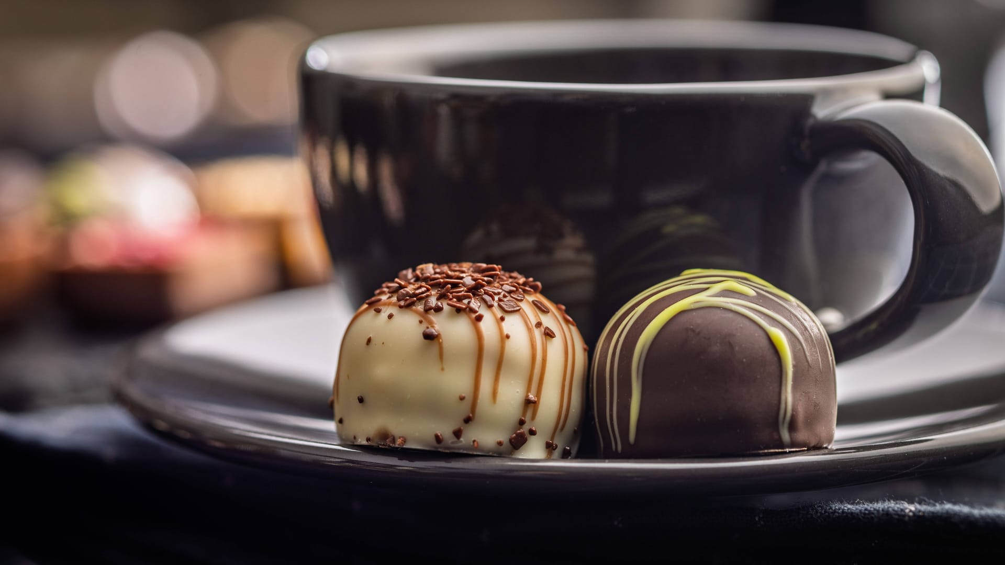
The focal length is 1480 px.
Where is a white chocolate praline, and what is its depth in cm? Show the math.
Location: (462, 379)
Opposite edges: (336, 375), (585, 381)
Apparent span = sqrt((585 - 336)^2 + (381 - 375)^2) = 249 px
Actual span ≈ 2.7 cm
Depth = focal length * actual span / apparent span = 1480 * 2.7 / 249 = 16.0 cm
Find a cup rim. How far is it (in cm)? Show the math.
Location: (608, 34)
Opposite edges: (306, 49), (935, 59)
Apparent span = sqrt((935 - 306)^2 + (59 - 49)^2) = 629 px
Actual span ≈ 10.1 cm
Depth = focal length * actual span / apparent span = 1480 * 10.1 / 629 = 23.8 cm
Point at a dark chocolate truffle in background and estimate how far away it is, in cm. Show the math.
Location: (713, 372)
Opposite edges: (592, 378), (833, 366)
Apparent span = sqrt((833 - 592)^2 + (378 - 366)^2) = 241 px
Actual span ≈ 2.6 cm
Depth = focal length * actual span / apparent span = 1480 * 2.6 / 241 = 16.0 cm
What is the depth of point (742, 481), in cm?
14.3
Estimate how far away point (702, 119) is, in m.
0.172
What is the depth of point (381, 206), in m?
0.191
